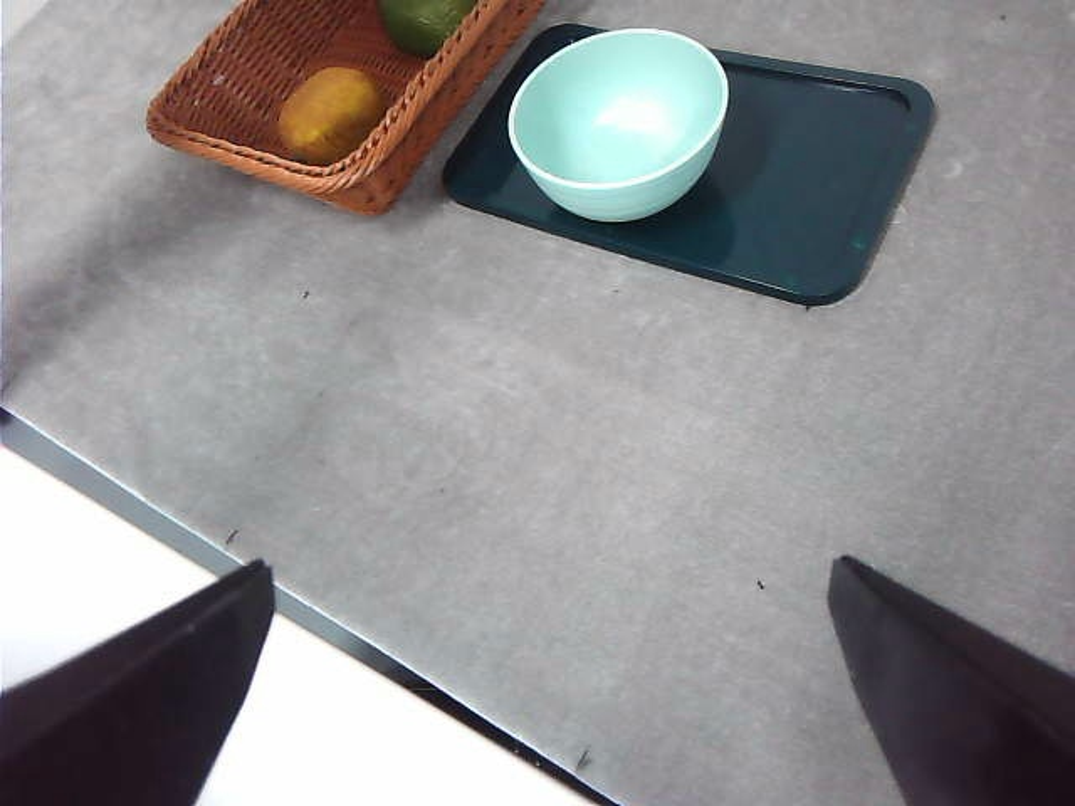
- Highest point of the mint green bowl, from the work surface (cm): 5.8
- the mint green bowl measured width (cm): 12.0
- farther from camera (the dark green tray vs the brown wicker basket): brown wicker basket
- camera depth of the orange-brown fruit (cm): 47.3
